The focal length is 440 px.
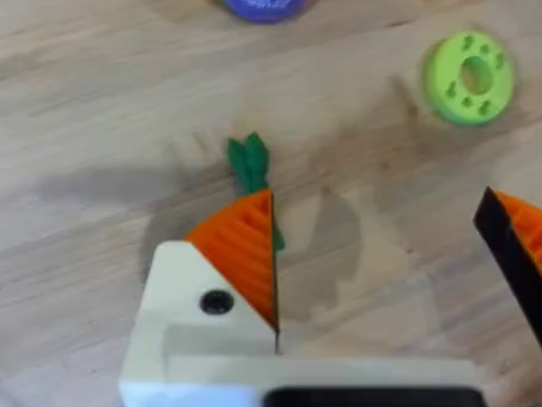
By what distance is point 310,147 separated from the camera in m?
0.41

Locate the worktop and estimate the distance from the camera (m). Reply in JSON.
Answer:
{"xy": [38, 169], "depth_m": 0.342}

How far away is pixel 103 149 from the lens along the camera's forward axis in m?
0.36

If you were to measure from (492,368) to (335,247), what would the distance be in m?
0.20

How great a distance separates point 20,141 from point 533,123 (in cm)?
51.1

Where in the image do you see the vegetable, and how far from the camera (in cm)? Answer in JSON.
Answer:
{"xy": [249, 163], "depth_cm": 37.6}

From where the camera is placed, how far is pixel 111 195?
353 millimetres

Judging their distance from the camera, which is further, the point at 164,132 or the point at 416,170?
the point at 416,170

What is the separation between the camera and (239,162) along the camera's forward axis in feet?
1.23

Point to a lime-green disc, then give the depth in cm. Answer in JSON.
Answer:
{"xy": [468, 76], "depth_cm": 46.3}

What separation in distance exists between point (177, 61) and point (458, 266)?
33.1 cm

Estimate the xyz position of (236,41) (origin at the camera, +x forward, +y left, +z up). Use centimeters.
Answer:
(40.4, 3.2, 14.9)

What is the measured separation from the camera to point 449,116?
44.6 cm

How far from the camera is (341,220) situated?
0.41 m

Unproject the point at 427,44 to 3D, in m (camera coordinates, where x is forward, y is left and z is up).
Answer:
(0.466, -0.167, 0.169)

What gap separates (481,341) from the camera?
16.70 inches

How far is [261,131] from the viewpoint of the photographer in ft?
1.30

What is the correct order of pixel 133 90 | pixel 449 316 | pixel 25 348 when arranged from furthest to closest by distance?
pixel 449 316
pixel 133 90
pixel 25 348

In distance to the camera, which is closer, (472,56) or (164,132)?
(164,132)

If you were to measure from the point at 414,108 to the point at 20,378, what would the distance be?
418 millimetres
